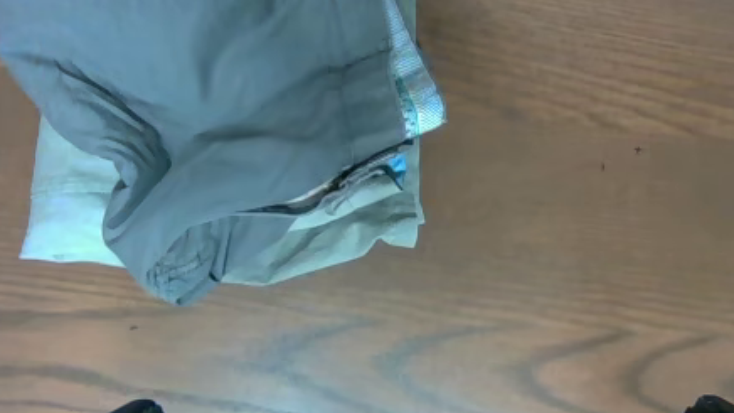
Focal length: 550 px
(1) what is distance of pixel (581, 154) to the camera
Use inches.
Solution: about 18.5 in
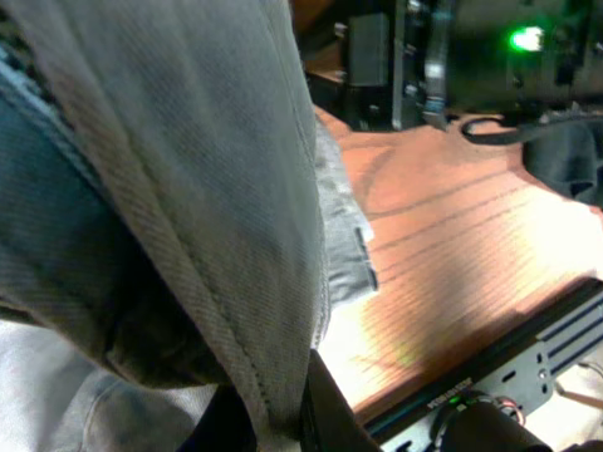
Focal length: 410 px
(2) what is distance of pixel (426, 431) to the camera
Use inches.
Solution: about 13.3 in
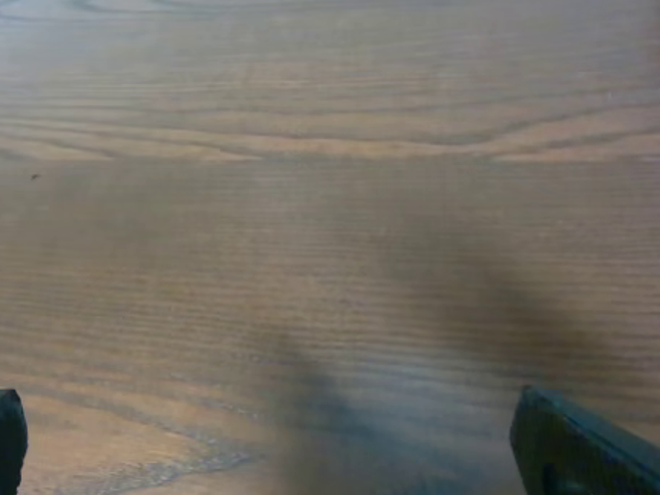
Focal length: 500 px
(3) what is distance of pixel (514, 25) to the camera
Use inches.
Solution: about 15.5 in
